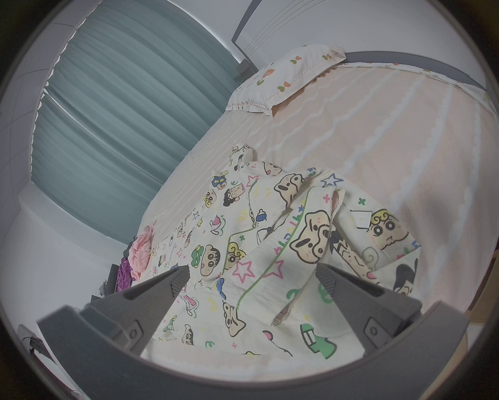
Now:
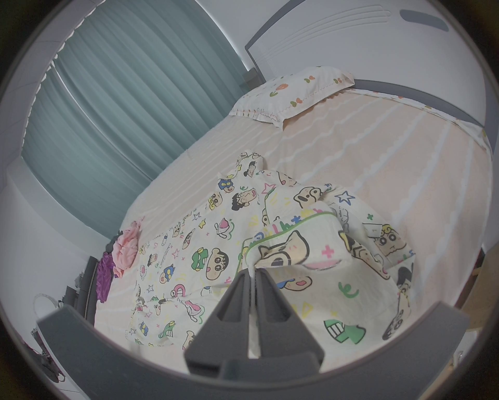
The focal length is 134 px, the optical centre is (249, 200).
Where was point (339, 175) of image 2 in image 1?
[328, 157]
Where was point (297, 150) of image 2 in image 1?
[286, 136]
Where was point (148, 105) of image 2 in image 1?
[147, 114]
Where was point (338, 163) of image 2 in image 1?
[327, 143]
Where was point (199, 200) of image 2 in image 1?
[199, 199]
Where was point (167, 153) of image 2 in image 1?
[172, 157]
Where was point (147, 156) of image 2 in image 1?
[154, 162]
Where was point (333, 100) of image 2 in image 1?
[325, 77]
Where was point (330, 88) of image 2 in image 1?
[319, 66]
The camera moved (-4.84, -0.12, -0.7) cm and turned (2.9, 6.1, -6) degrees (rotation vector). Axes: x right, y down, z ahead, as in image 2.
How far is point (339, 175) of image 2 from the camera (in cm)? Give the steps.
Same point in image 1: (328, 157)
Lens distortion: too large to triangulate
Depth ≈ 19.9 cm
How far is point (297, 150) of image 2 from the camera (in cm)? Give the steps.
Same point in image 1: (286, 136)
Lens distortion: small
Corrected for the turn = (286, 136) rotated by (-2.9, -6.1, 6) degrees = (276, 149)
Disparity in x = 276 - 297 = -21 px
Pixels from centre = 276 - 249 = 27 px
Depth = (focal length * move right - pixels from centre * move ahead) / disparity = (134 * (-4.84) - 27 * (-0.7)) / (-21) = (-648.56 - (-18.9)) / (-21) = -629.66 / (-21) = 30.0 cm
